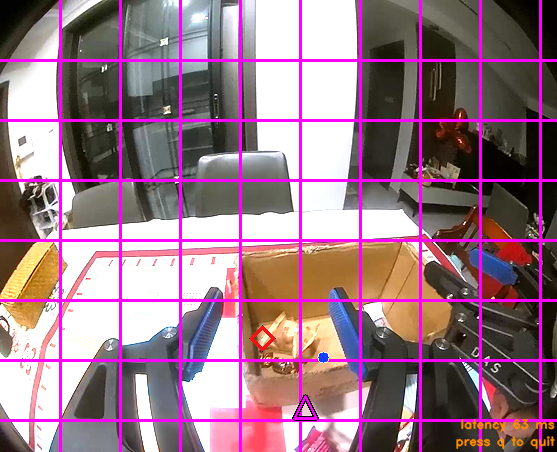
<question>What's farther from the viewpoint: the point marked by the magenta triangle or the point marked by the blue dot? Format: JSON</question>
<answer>{"value": "point marked by the blue dot"}</answer>
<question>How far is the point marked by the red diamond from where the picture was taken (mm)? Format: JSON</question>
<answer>{"value_mm": 271}</answer>
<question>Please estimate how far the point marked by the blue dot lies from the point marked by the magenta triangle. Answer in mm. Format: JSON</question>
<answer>{"value_mm": 85}</answer>
